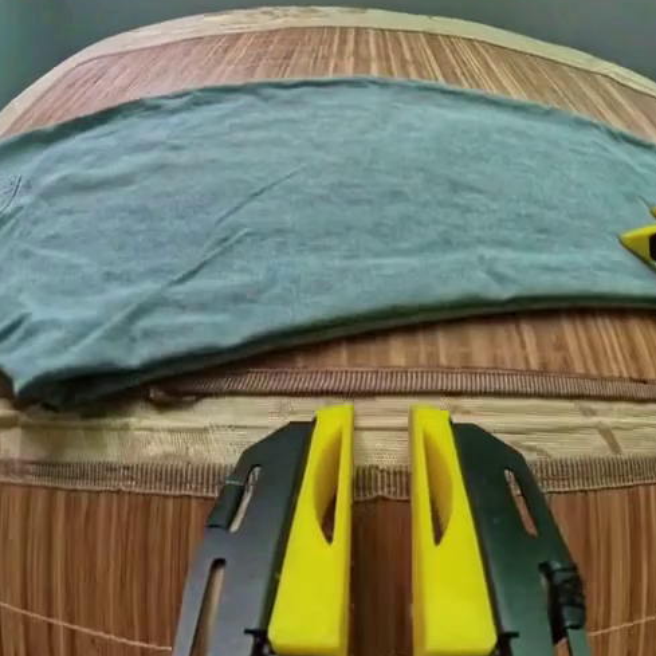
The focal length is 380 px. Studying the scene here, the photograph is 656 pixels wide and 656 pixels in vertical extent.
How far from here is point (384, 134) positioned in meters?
0.306

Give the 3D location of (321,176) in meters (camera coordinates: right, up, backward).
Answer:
(-0.007, 0.112, -0.274)

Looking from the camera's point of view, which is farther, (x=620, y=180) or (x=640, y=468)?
(x=620, y=180)

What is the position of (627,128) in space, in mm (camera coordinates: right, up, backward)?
(408, 322, -410)

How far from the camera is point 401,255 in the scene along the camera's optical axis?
0.752 ft

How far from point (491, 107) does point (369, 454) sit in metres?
0.363

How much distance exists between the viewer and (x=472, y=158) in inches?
11.39

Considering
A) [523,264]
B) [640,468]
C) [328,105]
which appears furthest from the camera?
[328,105]

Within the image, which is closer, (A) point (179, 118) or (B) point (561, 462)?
(B) point (561, 462)

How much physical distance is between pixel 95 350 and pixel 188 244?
93mm

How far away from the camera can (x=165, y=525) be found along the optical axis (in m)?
0.158

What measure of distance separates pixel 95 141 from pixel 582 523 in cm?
54.5

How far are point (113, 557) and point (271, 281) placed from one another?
0.559ft

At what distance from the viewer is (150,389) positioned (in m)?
0.200

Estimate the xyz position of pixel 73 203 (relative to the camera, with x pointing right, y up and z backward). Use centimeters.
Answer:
(-23.6, 12.7, -30.8)

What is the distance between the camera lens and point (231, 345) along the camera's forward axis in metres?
0.197

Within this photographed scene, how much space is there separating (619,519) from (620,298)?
0.150 meters

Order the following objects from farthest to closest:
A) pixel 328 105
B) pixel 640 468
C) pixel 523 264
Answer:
pixel 328 105 → pixel 523 264 → pixel 640 468

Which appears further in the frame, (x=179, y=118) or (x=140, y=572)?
(x=179, y=118)

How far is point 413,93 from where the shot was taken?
0.352 meters

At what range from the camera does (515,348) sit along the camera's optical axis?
7.71 inches

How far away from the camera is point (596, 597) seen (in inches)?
4.56

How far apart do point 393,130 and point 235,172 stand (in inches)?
5.33
